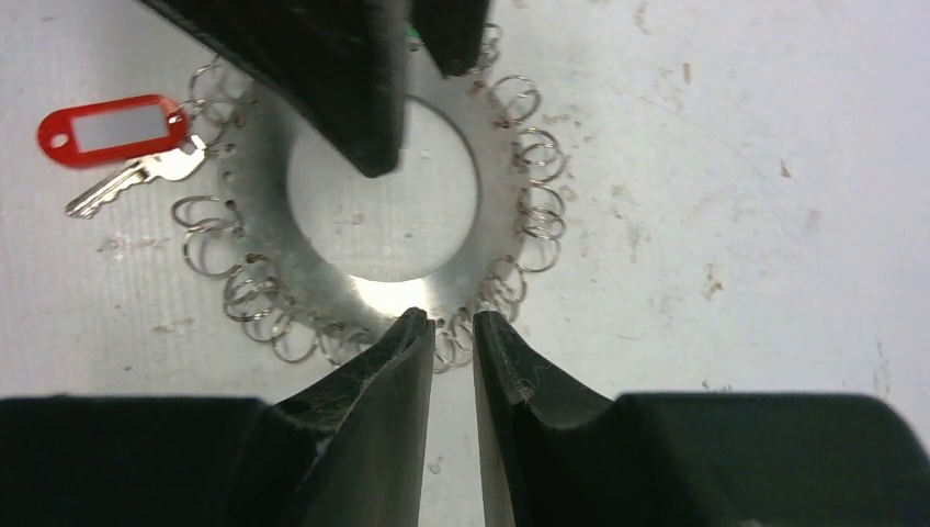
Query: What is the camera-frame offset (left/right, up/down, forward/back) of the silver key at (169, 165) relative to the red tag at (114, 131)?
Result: right 2cm, down 1cm, forward 1cm
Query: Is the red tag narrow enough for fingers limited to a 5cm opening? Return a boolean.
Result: true
